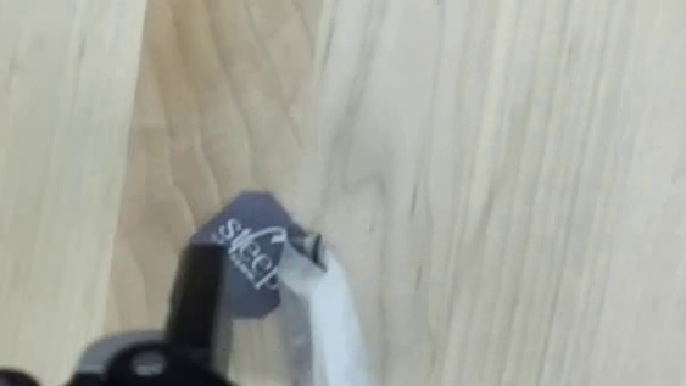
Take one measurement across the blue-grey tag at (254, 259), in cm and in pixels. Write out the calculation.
True size ≈ 2.4 cm
Opposite edges: (217, 214), (278, 287)
Apparent size = √((278 − 217)² + (287 − 214)²) = 95 px
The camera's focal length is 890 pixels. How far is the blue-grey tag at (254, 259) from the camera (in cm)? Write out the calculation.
Depth = focal length × true size ÷ apparent size = 890 × 2.4 ÷ 95 = 22.5 cm
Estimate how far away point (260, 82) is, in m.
0.22
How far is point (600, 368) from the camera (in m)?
0.24
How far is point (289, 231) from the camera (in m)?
0.23
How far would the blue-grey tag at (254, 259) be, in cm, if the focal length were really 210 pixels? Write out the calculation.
Depth = focal length × true size ÷ apparent size = 210 × 2.4 ÷ 95 = 5.3 cm
